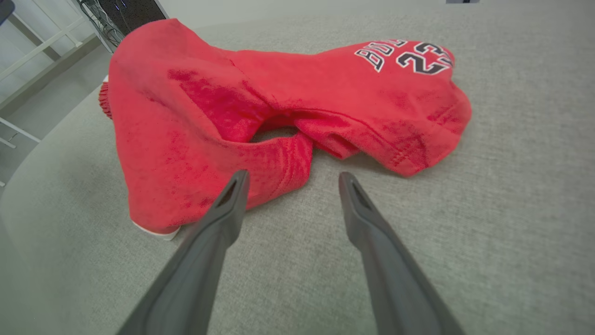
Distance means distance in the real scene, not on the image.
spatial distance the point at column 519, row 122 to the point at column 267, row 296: 18.8 cm.
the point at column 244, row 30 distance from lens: 37.4 cm.
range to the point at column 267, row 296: 12.4 cm.
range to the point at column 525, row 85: 15.6 cm.
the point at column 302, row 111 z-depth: 14.1 cm.
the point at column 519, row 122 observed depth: 13.9 cm.
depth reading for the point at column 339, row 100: 13.8 cm.
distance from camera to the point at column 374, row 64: 14.9 cm.
